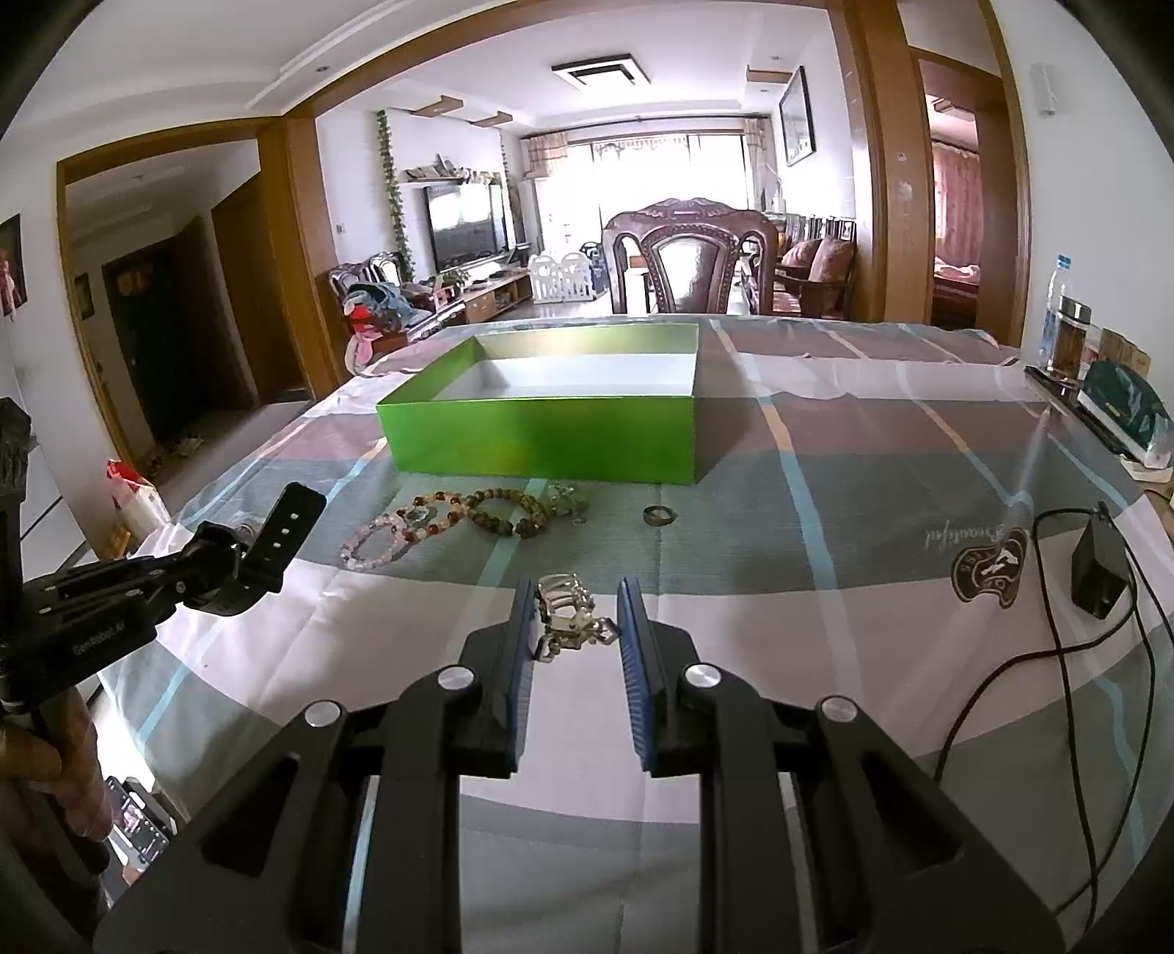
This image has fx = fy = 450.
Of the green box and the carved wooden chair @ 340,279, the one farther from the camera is the carved wooden chair.
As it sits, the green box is 0.071 meters tall.
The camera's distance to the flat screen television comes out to 4.374 meters.
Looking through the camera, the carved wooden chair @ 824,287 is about 2.193 meters away.
